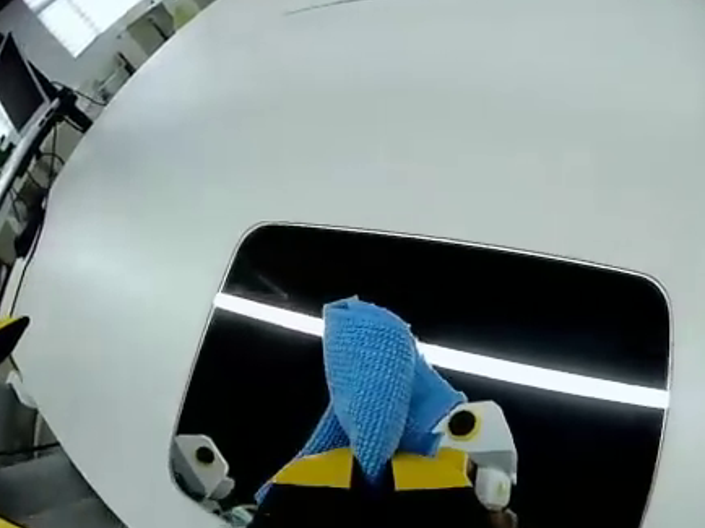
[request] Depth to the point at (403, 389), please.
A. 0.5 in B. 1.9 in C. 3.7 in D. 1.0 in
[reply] C.
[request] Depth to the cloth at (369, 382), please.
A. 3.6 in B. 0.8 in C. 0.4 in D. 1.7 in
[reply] A.
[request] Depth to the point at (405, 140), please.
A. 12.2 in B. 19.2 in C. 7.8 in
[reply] C.
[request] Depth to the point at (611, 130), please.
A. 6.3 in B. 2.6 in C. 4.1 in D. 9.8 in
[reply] A.
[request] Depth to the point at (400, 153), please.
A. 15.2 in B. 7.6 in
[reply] B.
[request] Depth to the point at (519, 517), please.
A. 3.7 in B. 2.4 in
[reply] A.
